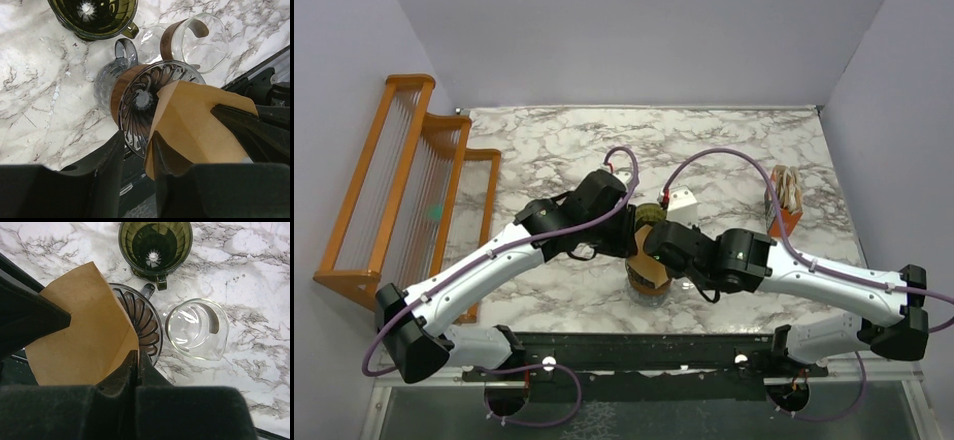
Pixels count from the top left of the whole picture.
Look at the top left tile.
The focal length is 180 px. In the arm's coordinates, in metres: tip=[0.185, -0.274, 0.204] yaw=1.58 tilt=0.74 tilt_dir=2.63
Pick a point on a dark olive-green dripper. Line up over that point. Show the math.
Dark olive-green dripper: at (92, 16)
Where the gripper would land: (124, 121)
Offset right in the picture ≈ -0.003 m
Offset up in the picture ≈ 0.132 m
Picture right, in the arm's axes = (cos(yaw), sin(yaw)) = (cos(1.58), sin(1.58)) = (-0.009, 1.000)
Picture up, in the arm's axes = (-sin(yaw), cos(yaw)) = (-1.000, -0.009)
Move = offset right × picture right + offset up × picture up = -0.003 × (-0.009, 1.000) + 0.132 × (-1.000, -0.009) = (-0.132, -0.004) m
Goal = tip + move = (0.185, -0.274) + (-0.132, -0.004) = (0.053, -0.278) m
Length of the move = √((-0.132)² + (-0.004)²) = 0.132 m
Lined up before moving (within 0.02 m)? 0.132 ≥ 0.02, so no
